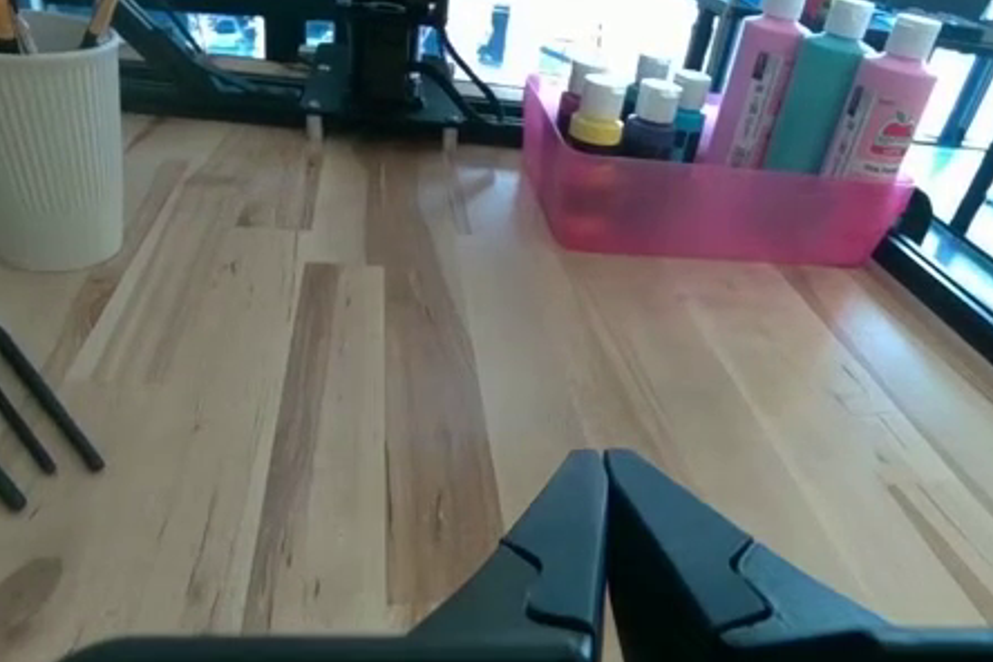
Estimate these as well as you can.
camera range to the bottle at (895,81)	45.2 centimetres
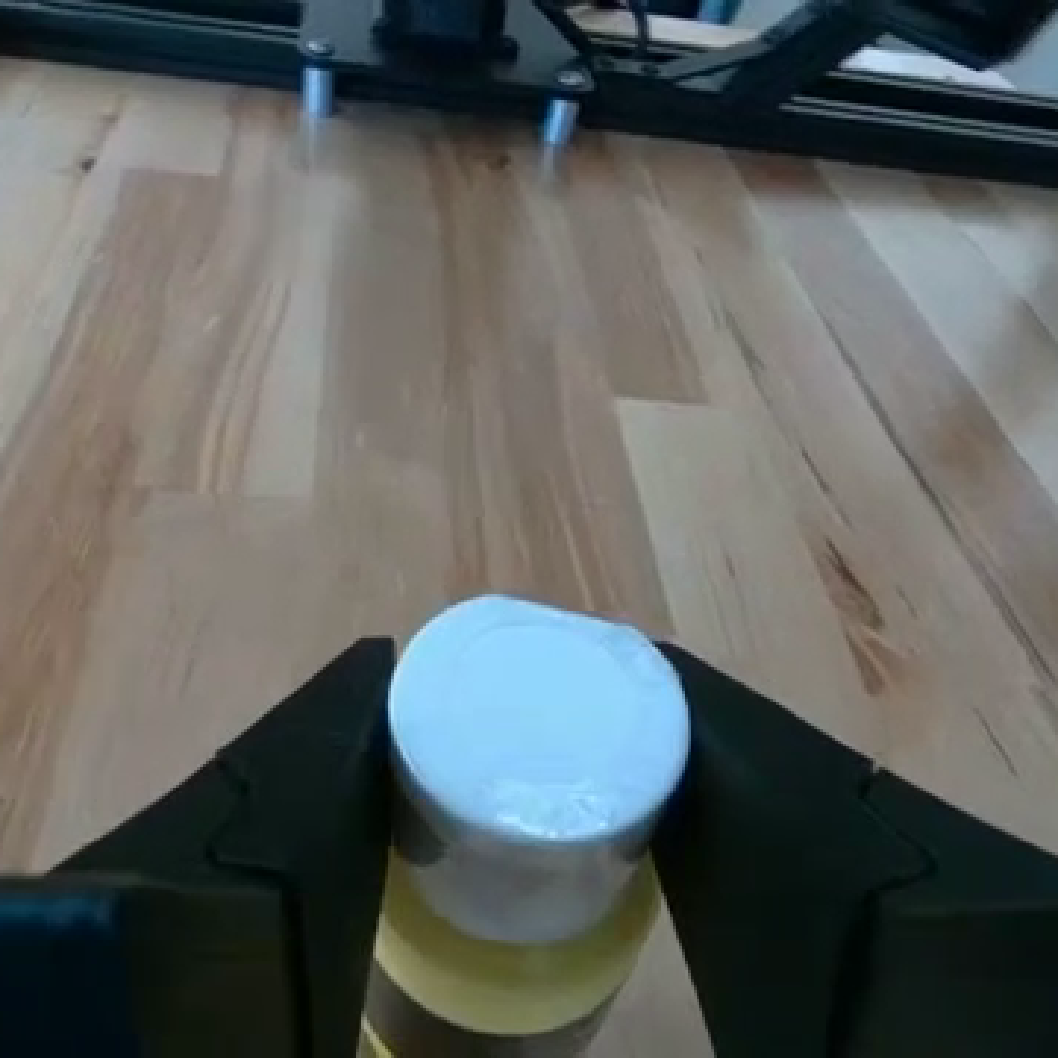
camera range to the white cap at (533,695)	8.7 centimetres
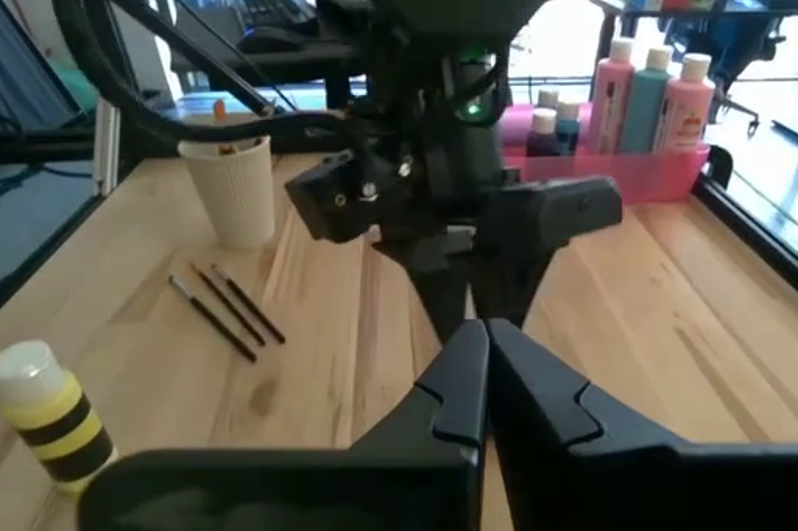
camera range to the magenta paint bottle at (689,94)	53.8 centimetres
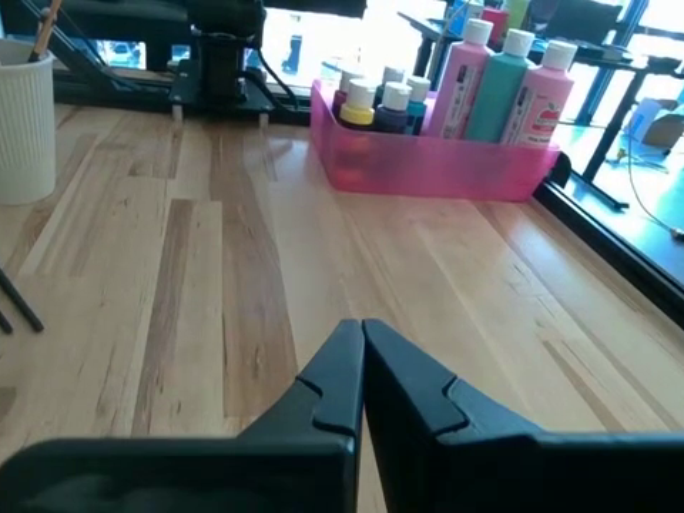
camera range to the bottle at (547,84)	45.2 centimetres
